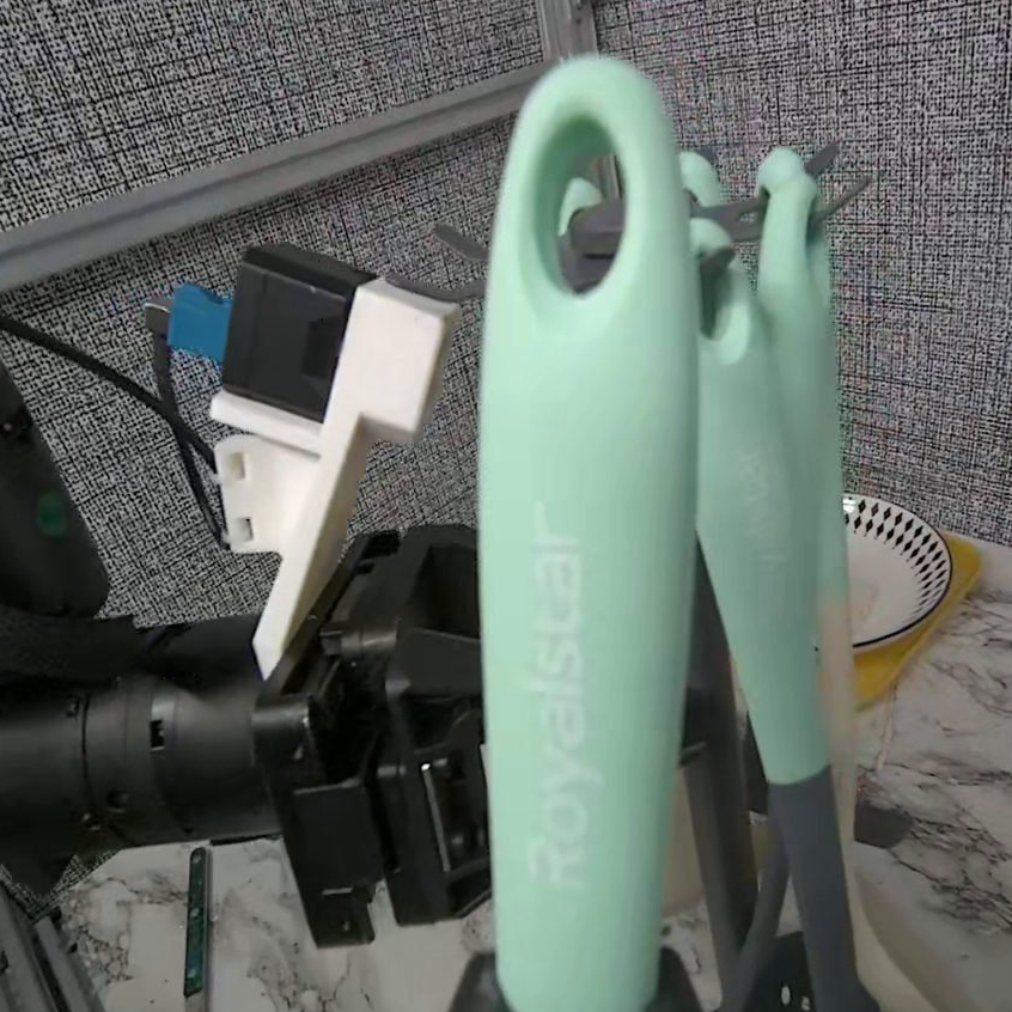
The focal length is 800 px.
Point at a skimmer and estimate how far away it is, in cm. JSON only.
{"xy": [581, 595], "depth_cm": 6.3}
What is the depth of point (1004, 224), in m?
0.621
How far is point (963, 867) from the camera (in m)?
0.486
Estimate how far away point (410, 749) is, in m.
0.177
